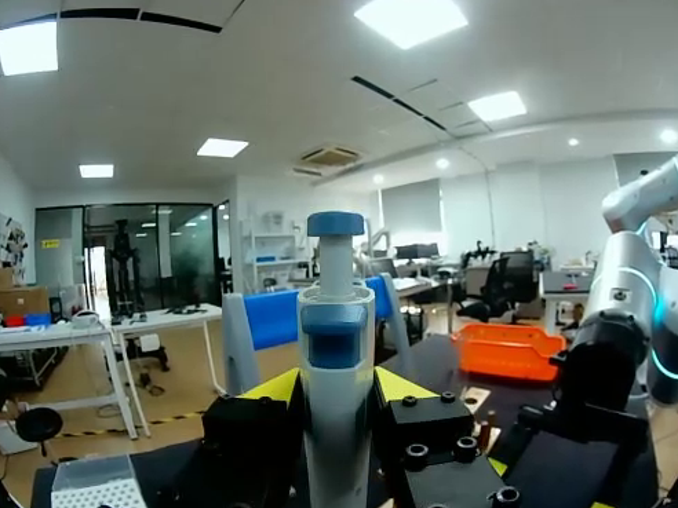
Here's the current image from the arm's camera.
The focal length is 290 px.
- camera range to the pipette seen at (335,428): 0.078 metres
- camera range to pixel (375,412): 0.084 metres
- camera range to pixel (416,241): 5.901 metres
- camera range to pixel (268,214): 4.980 metres
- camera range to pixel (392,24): 1.496 metres
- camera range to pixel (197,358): 2.838 metres
